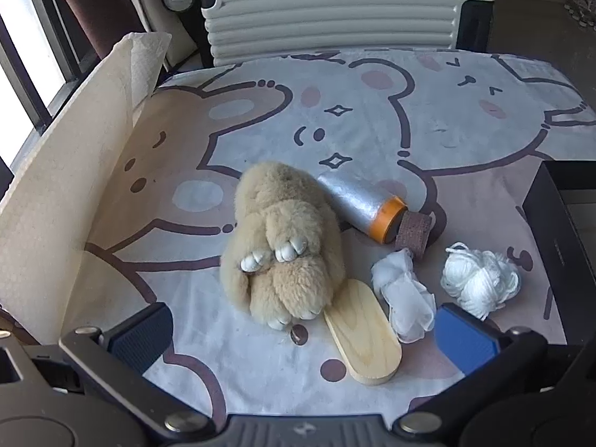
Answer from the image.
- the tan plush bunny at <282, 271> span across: 9.9 centimeters.
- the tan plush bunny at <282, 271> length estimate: 14.2 centimeters.
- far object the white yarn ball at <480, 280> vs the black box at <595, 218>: The black box.
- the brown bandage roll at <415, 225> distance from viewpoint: 34.5 centimeters.
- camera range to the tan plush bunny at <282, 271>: 31.7 centimeters.
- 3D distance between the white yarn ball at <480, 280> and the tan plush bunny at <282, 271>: 16.5 centimeters.
